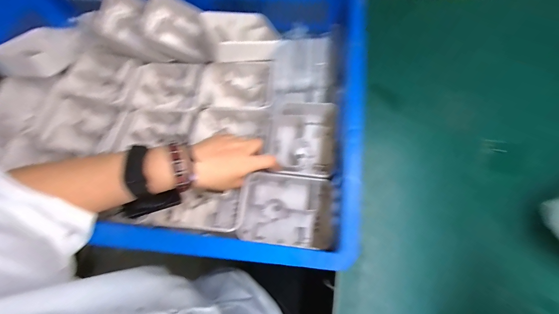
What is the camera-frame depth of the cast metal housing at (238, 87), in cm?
45.6
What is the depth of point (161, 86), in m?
0.453
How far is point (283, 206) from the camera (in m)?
0.345
